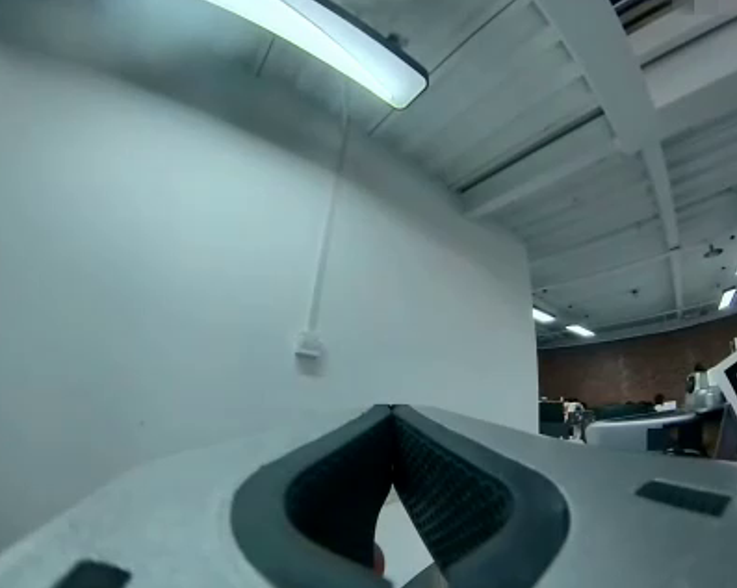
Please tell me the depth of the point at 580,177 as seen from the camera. 1.586 meters.
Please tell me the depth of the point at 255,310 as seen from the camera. 1.005 meters.
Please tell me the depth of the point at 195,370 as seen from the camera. 0.849 meters.
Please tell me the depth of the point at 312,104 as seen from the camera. 1.351 meters.
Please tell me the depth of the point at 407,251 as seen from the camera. 1.514 meters.
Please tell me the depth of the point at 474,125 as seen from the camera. 1.363 meters.
